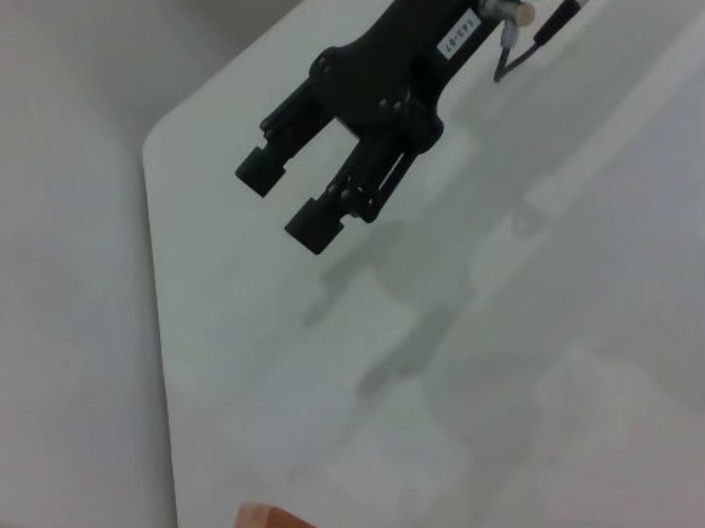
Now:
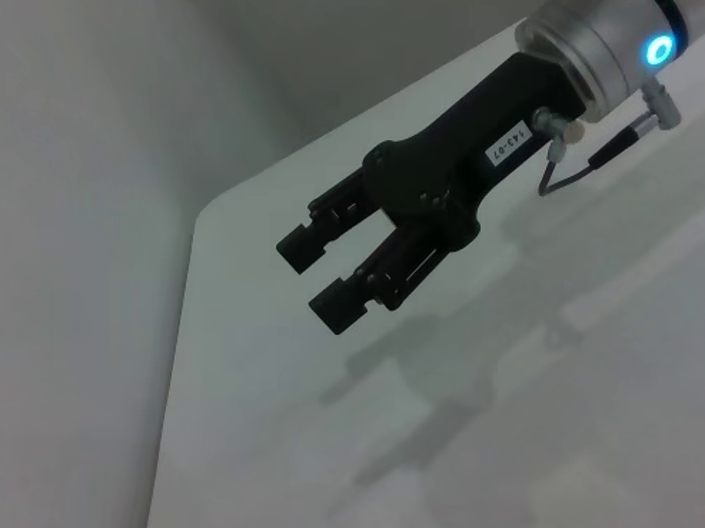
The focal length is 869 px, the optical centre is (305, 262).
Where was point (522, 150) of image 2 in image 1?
[473, 40]
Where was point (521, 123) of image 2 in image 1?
[469, 11]
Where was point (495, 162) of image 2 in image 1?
[448, 55]
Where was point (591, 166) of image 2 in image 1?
[537, 44]
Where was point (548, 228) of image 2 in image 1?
[491, 105]
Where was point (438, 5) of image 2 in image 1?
out of view
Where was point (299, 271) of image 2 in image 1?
[262, 194]
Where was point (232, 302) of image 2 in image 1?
[181, 225]
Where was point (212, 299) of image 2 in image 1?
[159, 225]
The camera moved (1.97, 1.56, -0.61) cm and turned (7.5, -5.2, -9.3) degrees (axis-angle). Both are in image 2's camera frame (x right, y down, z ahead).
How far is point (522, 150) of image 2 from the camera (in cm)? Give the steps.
Match in image 1: (473, 40)
Lens distortion: small
Corrected for the turn = (473, 40) rotated by (-7.5, 5.2, 9.3) degrees = (576, 190)
Disparity in x = 576 - 522 = 54 px
Pixels from centre = 576 - 305 = 271 px
Depth = (focal length × move right - pixels from centre × move ahead) / disparity = (869 × 1.97 - 271 × (-0.61)) / 54 = (1711.93 - (-165.31)) / 54 = 1877.24 / 54 = 34.8 cm
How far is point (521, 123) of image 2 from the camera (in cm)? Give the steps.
Match in image 1: (469, 11)
Lens distortion: small
Corrected for the turn = (469, 11) rotated by (-7.5, 5.2, 9.3) degrees = (576, 161)
Disparity in x = 576 - 521 = 55 px
Pixels from centre = 576 - 305 = 271 px
Depth = (focal length × move right - pixels from centre × move ahead) / disparity = (869 × 1.97 - 271 × (-0.61)) / 55 = (1711.93 - (-165.31)) / 55 = 1877.24 / 55 = 34.1 cm
